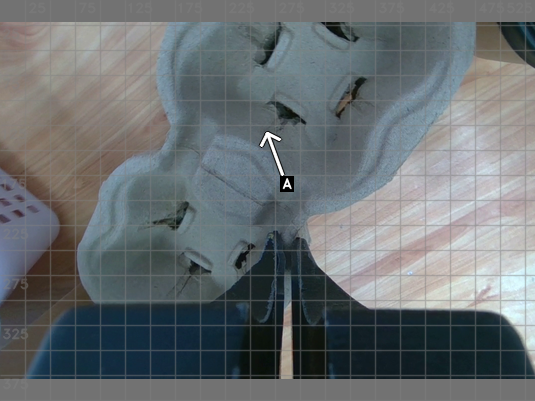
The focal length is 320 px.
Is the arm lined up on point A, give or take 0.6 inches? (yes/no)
no
